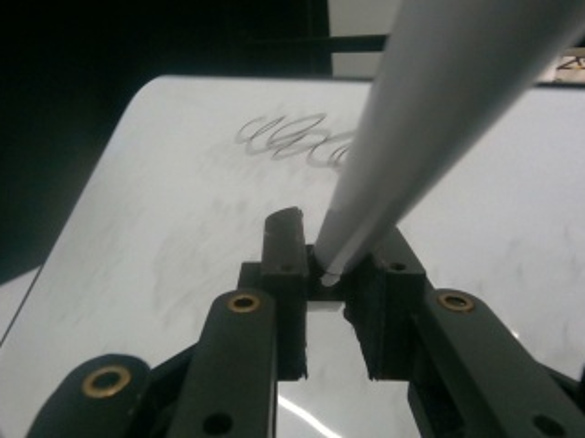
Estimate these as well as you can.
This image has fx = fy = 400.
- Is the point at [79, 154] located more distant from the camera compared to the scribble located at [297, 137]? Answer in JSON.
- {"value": true}
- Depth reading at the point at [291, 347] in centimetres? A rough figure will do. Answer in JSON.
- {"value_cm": 8}
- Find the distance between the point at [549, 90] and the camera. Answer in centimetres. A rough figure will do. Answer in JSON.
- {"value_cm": 17}
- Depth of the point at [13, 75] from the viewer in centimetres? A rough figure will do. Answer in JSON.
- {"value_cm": 60}
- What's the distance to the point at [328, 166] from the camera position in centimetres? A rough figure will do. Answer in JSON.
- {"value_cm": 21}
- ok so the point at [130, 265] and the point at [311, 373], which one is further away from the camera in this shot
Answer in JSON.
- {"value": "point at [130, 265]"}
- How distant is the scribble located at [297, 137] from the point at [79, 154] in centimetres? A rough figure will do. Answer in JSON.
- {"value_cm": 63}
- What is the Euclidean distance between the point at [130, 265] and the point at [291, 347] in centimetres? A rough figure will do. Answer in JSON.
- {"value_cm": 21}
